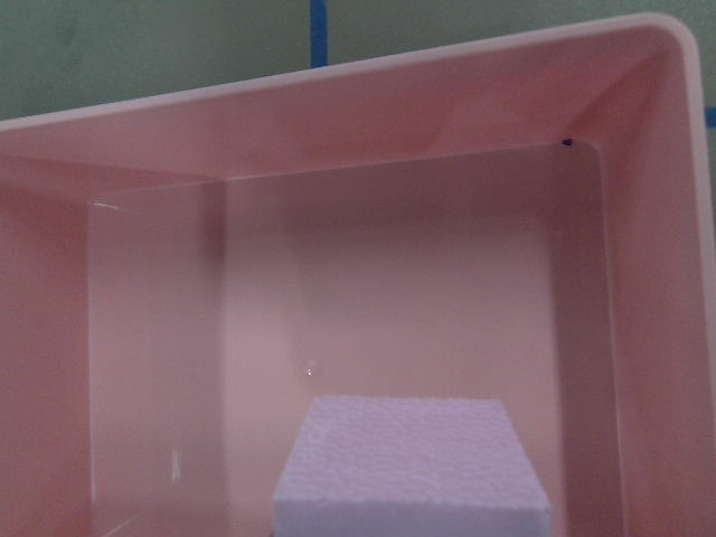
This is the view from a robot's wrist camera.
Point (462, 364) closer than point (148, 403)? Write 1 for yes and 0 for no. 1
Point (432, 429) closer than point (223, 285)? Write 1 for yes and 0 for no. 1
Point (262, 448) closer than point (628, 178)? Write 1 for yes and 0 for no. 0
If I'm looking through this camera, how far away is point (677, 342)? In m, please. 0.175
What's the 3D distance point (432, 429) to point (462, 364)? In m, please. 0.153
